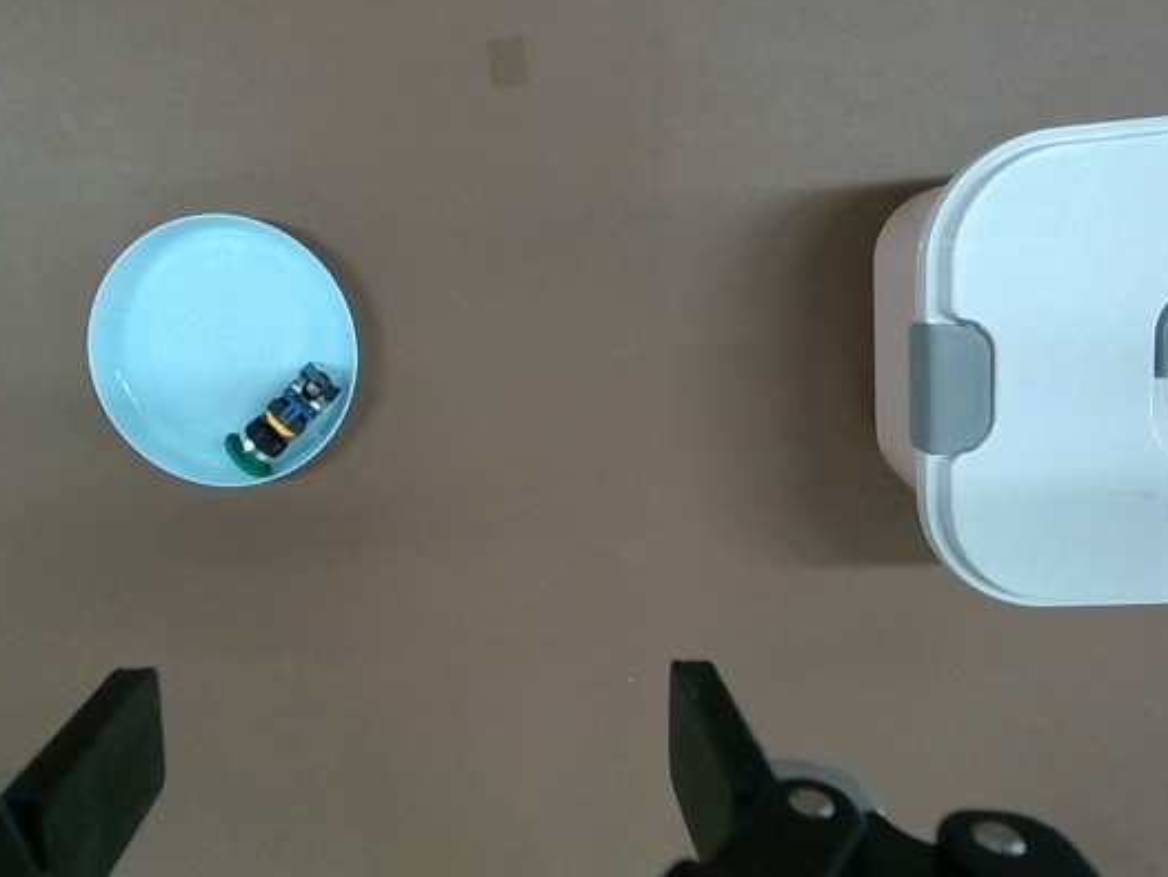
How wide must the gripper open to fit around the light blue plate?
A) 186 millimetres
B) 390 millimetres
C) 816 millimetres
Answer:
A
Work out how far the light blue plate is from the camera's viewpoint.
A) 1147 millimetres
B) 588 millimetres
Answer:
B
